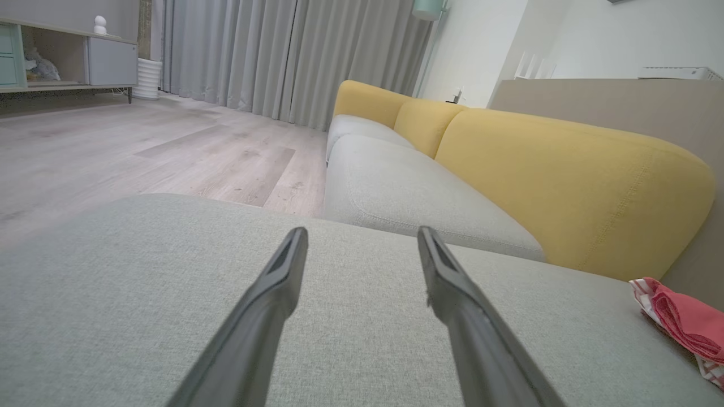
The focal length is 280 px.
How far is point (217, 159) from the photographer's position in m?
1.61

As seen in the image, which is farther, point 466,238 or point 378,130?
point 378,130

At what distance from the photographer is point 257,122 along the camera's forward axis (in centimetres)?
293.4

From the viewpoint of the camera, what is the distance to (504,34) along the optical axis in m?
1.72

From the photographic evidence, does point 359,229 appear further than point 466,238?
No

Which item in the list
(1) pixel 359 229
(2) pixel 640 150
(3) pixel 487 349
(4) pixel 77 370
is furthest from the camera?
(2) pixel 640 150

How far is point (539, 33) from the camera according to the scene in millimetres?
1610

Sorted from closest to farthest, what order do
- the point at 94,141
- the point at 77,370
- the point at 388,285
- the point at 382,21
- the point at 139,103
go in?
the point at 77,370
the point at 388,285
the point at 94,141
the point at 139,103
the point at 382,21

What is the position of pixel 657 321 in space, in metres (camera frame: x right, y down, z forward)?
(0.416, 0.150, 0.365)

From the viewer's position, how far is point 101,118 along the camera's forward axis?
1.70 meters

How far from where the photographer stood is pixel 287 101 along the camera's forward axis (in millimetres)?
3366

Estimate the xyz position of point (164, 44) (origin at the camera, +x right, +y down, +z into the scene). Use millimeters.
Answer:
(-2184, -1897, 2956)

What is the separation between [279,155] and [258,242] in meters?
1.83

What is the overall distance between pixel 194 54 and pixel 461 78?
2.90 meters

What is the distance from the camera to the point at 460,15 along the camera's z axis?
2.50 m

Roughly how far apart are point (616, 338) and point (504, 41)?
1965 millimetres

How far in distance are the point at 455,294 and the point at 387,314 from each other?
0.20 metres

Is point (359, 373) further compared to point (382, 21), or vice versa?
point (382, 21)

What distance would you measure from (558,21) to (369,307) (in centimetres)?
216.5

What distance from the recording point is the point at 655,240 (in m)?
0.64

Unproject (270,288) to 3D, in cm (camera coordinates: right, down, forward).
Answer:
(-2.4, 1.9, 7.3)

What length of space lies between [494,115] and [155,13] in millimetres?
3606

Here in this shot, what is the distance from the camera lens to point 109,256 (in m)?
0.25
